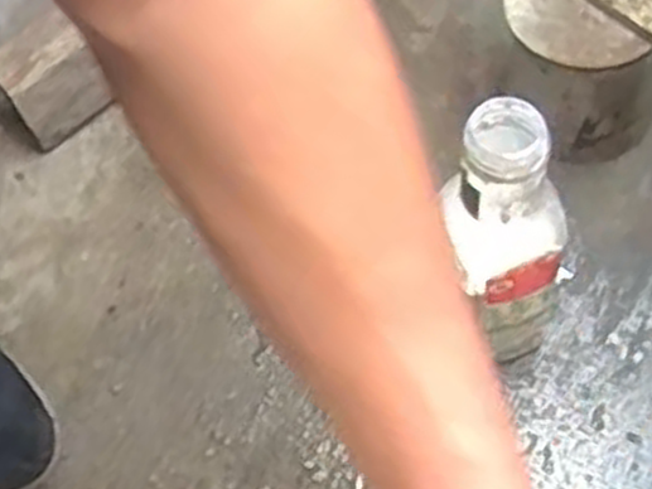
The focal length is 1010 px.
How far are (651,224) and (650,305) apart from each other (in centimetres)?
6.0

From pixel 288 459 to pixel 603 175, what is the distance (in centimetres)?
28.0

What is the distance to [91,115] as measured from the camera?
70.5 cm

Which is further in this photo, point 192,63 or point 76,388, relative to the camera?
point 76,388

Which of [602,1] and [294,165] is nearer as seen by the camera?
[294,165]

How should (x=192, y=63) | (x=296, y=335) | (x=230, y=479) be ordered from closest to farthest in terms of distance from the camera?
(x=192, y=63) < (x=296, y=335) < (x=230, y=479)

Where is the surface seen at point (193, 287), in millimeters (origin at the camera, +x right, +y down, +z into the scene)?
(-83, 27, 652)

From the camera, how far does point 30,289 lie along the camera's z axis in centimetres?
65.9

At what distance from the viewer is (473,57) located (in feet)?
2.44

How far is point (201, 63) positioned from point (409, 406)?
120 millimetres

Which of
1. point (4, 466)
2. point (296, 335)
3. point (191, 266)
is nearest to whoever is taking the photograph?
point (296, 335)

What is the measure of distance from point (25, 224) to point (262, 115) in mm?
429

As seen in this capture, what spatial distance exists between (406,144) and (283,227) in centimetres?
4.4

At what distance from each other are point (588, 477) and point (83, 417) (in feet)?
0.97

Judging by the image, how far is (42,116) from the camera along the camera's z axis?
2.183 feet

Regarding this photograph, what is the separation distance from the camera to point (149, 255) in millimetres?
665

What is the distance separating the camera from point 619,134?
658 mm

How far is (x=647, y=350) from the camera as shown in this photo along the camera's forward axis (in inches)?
24.04

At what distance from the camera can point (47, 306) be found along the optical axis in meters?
0.66

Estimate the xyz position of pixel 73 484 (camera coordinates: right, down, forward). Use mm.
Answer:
(-142, 136, 599)

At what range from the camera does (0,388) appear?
536 mm

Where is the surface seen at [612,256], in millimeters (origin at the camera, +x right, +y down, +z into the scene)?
(185, 8, 643)

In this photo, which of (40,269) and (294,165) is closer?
(294,165)
